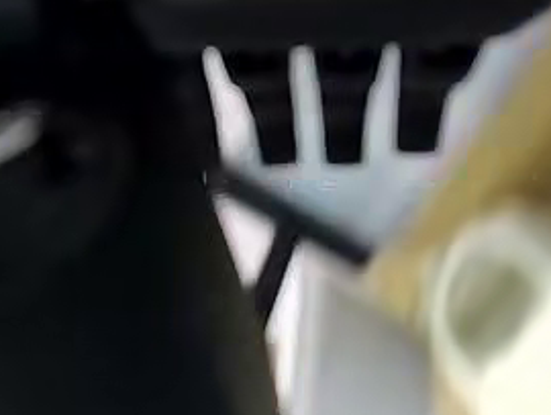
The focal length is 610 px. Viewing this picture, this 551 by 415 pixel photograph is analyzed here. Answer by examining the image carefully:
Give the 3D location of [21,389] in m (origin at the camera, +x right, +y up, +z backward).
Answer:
(-0.027, -0.019, -0.071)

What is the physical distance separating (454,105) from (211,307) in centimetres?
52.0

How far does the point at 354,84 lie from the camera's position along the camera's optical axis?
0.375 ft

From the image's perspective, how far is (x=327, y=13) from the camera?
62 millimetres

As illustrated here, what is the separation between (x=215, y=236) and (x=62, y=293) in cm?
1.9

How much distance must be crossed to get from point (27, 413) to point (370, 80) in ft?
0.251

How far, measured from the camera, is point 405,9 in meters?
0.061

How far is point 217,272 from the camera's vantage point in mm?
78

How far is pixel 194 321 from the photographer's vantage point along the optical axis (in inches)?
3.01

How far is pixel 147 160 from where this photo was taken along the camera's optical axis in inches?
2.63

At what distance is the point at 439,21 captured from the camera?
6.4cm

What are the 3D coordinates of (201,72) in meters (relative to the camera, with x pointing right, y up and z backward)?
(-0.010, 0.018, -0.083)

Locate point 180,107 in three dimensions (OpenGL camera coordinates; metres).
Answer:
(-0.011, 0.012, -0.072)

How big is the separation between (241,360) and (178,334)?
0.013 m

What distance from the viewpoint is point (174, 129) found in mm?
70

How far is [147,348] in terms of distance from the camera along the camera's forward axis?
74mm
